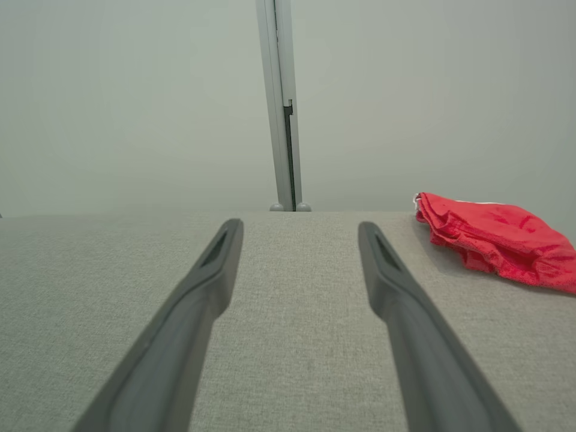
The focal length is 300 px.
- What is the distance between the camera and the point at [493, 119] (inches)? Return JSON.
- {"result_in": 23}
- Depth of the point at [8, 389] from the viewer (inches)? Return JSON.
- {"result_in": 9}
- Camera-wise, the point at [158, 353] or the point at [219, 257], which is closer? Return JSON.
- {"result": "point at [158, 353]"}
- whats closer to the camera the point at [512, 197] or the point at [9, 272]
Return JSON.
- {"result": "point at [9, 272]"}
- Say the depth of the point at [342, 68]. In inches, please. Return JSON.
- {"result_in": 23}
